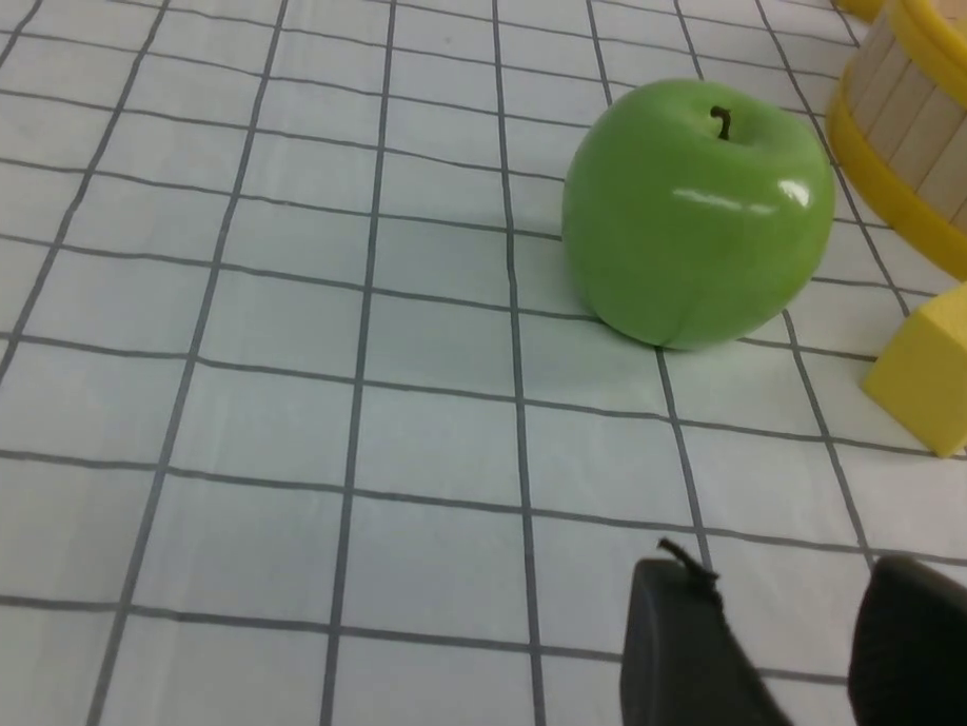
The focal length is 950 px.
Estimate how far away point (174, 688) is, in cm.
21.0
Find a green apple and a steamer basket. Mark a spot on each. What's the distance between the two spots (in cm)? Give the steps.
Green apple: pixel (698, 177), depth ≈ 26.2 cm
Steamer basket: pixel (956, 149), depth ≈ 35.1 cm
Offset in the image plane ≈ 12.5 cm
Depth offset = 35.1 - 26.2 = 8.9 cm
Distance = sqrt(offset in the image plane^2 + depth offset^2) = sqrt(12.5^2 + 8.9^2) = 15.3 cm
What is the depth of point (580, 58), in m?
0.44
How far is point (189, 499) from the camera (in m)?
0.24
